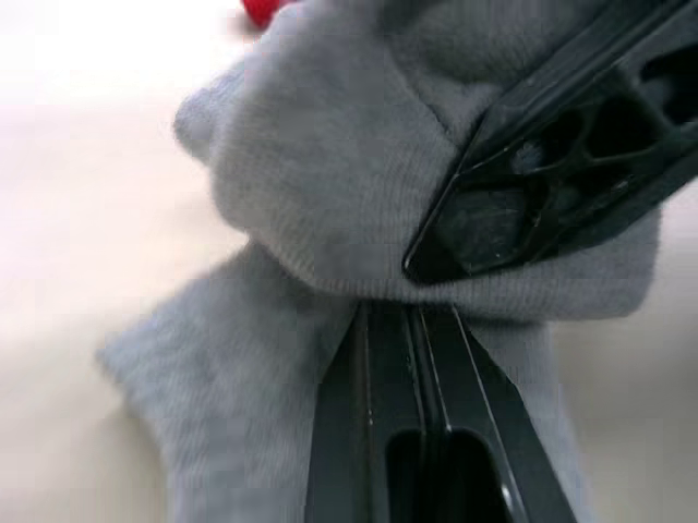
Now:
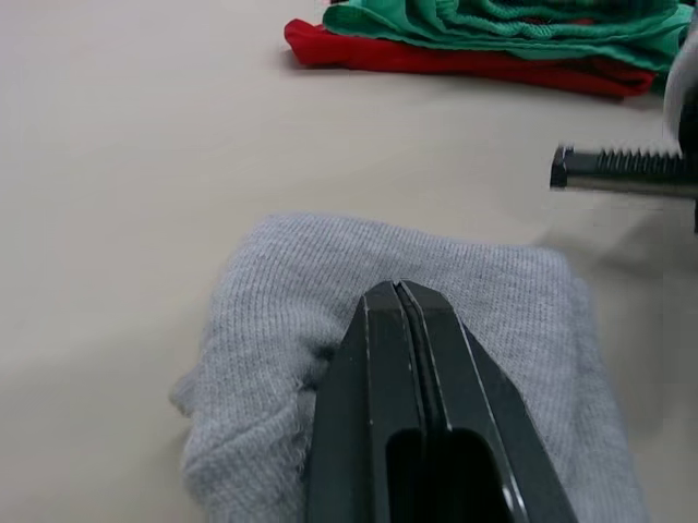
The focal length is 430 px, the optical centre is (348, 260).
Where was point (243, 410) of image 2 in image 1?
moved
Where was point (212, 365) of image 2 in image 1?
moved
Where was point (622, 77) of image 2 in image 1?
hidden
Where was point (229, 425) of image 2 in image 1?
moved
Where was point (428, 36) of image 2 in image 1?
out of view
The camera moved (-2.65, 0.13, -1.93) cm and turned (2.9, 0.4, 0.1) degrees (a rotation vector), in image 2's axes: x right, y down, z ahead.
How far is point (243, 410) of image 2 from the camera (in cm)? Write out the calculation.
Same point in image 1: it moved, so can't triangulate
Depth ≈ 6.8 cm
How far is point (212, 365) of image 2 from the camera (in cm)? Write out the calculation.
Same point in image 1: it moved, so can't triangulate
Depth ≈ 7.6 cm
